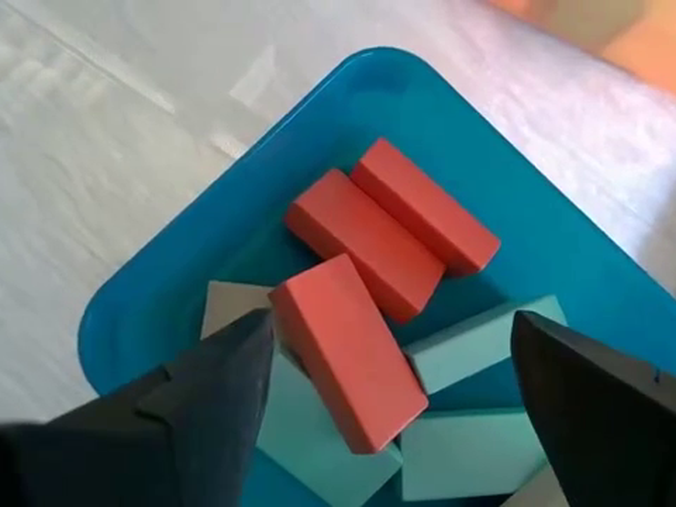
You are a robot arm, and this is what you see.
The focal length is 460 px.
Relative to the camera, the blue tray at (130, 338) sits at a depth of 0.14 meters.
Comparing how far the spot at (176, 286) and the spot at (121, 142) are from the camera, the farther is the spot at (121, 142).
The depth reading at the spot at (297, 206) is 0.16 meters.
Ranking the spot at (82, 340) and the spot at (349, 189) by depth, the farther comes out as the spot at (349, 189).
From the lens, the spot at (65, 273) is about 0.18 meters away.
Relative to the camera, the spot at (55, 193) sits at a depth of 0.18 meters.
